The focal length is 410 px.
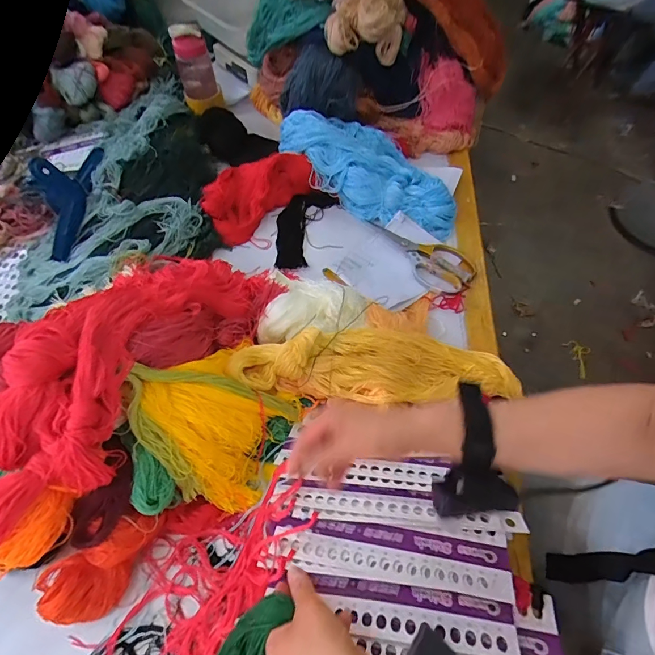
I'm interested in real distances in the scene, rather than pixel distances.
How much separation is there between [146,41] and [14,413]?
3.535ft

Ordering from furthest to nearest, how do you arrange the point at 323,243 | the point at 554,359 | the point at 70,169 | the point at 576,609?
the point at 554,359 → the point at 70,169 → the point at 323,243 → the point at 576,609

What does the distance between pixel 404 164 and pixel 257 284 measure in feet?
1.430

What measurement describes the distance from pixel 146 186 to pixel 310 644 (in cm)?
74.6

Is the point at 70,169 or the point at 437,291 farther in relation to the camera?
the point at 70,169

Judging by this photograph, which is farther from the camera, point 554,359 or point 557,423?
point 554,359

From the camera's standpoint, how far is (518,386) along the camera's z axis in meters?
0.571

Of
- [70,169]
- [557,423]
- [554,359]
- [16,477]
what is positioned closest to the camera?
[557,423]

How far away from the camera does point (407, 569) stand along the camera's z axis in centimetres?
40.8

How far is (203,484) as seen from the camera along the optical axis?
1.568 feet

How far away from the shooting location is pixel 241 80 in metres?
1.099

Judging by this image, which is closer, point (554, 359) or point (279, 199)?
point (279, 199)

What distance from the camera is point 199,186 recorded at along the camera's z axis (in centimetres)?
78.8

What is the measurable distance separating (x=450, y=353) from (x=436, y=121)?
1.964 ft

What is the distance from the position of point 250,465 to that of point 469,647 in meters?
0.299

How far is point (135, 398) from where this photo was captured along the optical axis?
455mm

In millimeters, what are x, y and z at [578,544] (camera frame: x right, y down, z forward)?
(303, 262, 491)

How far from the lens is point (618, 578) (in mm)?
399

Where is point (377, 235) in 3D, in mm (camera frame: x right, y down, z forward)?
(93, -170, 752)

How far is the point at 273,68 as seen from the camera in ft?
3.047

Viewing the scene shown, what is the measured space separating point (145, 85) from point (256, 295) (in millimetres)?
734

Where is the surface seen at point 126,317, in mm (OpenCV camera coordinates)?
(-232, -12, 469)

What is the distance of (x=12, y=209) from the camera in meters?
0.765
